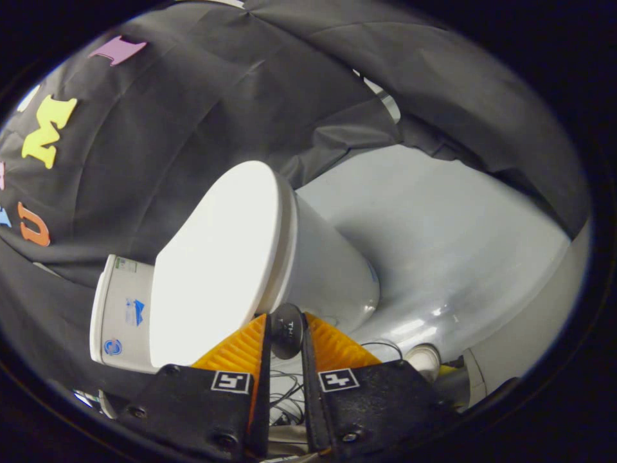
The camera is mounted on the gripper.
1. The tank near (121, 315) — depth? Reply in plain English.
It's about 30.5 cm away.
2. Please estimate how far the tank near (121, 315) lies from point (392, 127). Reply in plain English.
It's about 111.2 cm.
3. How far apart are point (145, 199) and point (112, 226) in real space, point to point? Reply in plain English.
Around 28.9 cm, point to point.
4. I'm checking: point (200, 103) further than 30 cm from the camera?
Yes
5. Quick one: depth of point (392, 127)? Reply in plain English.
Its depth is about 65.8 cm.
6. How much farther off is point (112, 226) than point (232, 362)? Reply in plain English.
Roughly 61.1 cm farther from the camera.
